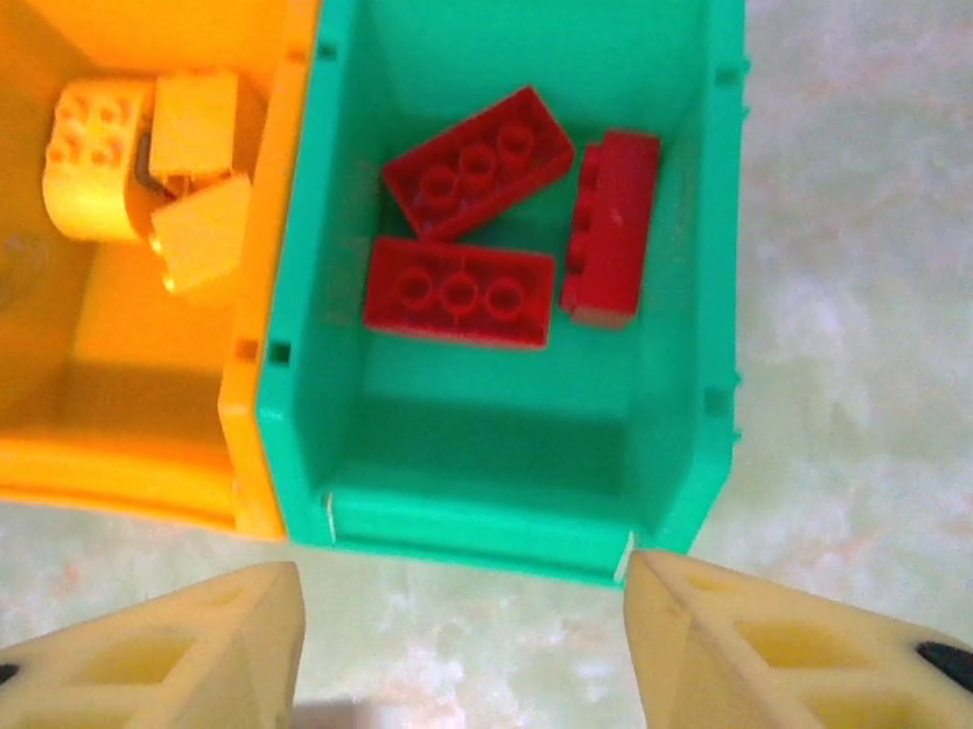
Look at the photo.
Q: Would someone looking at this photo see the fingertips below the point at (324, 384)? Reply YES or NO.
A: YES
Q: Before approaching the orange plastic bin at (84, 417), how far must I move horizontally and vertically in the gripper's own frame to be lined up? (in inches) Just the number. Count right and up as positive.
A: (-5.7, -2.4)
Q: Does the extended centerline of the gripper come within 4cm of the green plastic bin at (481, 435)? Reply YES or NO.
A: NO
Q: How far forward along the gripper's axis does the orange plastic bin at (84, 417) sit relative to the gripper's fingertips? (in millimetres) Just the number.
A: 145
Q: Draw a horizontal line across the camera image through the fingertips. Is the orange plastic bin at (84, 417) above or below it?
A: above
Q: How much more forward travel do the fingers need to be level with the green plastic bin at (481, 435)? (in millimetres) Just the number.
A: 130
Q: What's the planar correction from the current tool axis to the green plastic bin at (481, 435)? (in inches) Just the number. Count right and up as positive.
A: (0.4, -2.4)
